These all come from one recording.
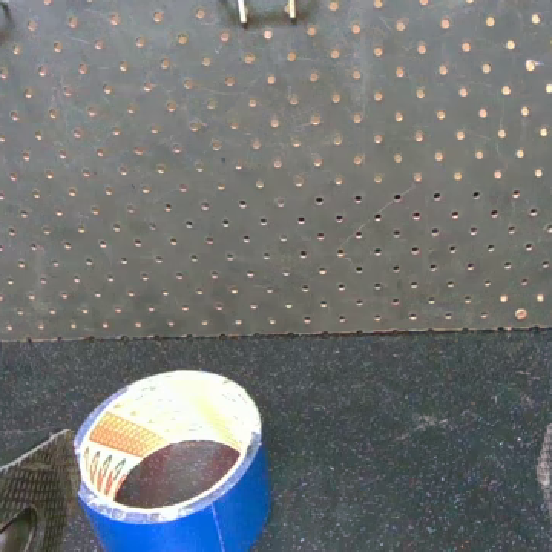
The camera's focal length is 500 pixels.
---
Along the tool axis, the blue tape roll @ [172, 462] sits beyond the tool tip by 126 mm.
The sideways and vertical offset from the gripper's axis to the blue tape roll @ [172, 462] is 80 mm to the left and 151 mm down.
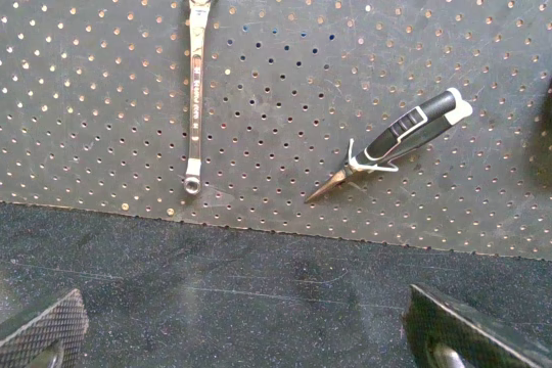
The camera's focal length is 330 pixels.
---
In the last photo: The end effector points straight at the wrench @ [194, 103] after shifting 56 mm to the left and 3 mm up.
